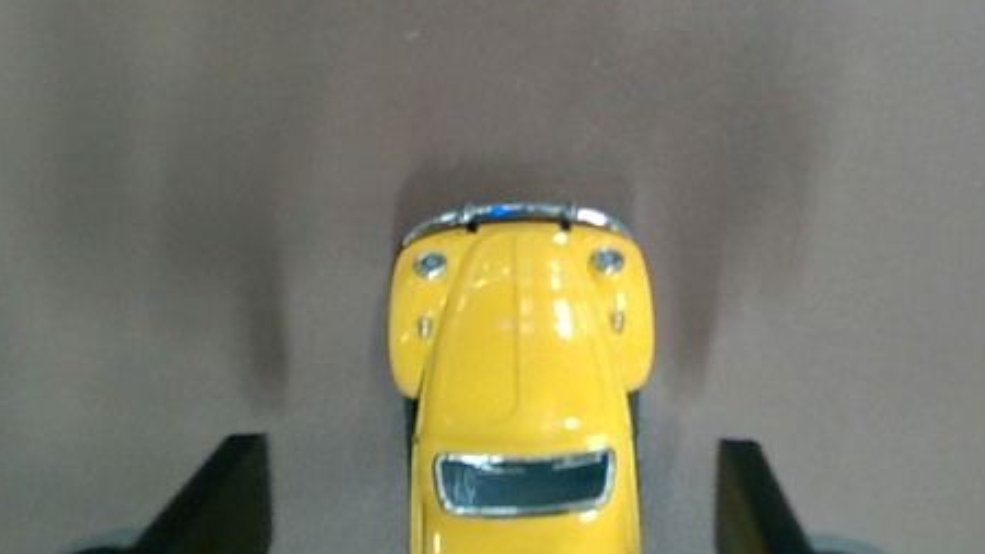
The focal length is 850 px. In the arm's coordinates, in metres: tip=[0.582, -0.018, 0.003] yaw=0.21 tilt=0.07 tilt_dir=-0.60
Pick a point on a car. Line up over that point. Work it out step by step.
Car: pixel (519, 333)
Going straight down, the gripper lands at: (501, 465)
Error right in the image ≈ 0.004 m
Error up in the image ≈ 0.037 m
Image right, in the arm's axes = (cos(yaw), sin(yaw)) = (cos(0.21), sin(0.21)) = (0.978, 0.208)
Image up, in the arm's axes = (-sin(yaw), cos(yaw)) = (-0.208, 0.978)
Move = error right × image right + error up × image up = 0.004 × (0.978, 0.208) + 0.037 × (-0.208, 0.978) = (-0.004, 0.037) m
New position = tip + move = (0.582, -0.018) + (-0.004, 0.037) = (0.578, 0.019) m
Distance to move = √((-0.004)² + 0.037²) = 0.037 m
Lined up to begin with (within 0.02 m)? 0.037 ≥ 0.02, so no
